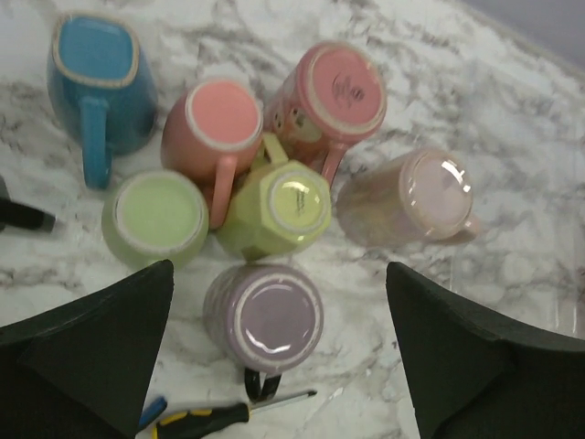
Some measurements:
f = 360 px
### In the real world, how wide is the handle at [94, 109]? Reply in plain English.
0.6 in or so.

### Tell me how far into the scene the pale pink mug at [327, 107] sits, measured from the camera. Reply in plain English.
11.1 in.

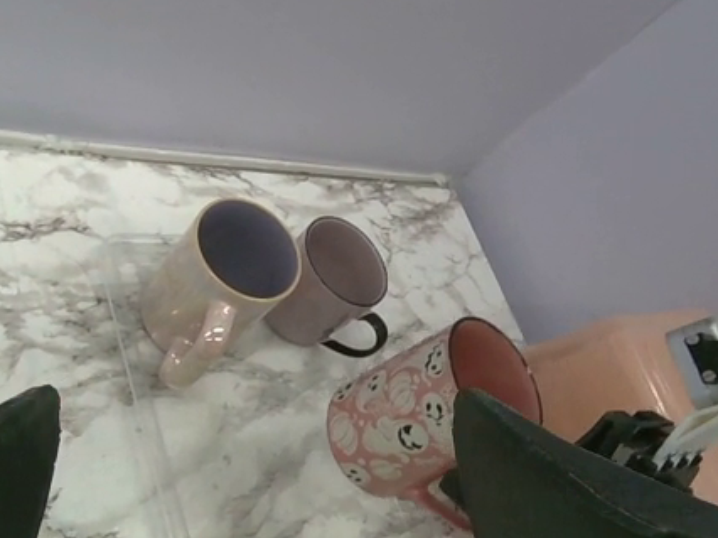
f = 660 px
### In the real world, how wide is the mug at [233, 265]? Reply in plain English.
3.0 in or so.

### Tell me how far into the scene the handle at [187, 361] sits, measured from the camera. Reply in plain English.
17.9 in.

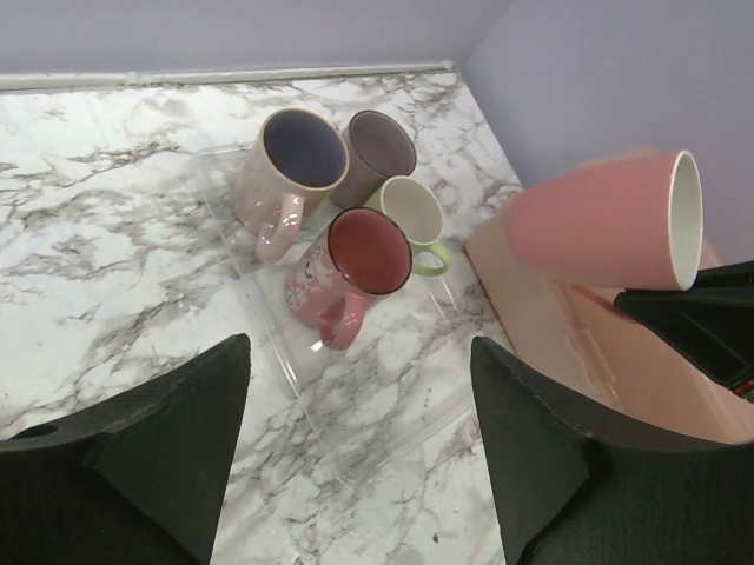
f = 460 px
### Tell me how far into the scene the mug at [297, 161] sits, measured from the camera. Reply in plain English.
17.5 in.

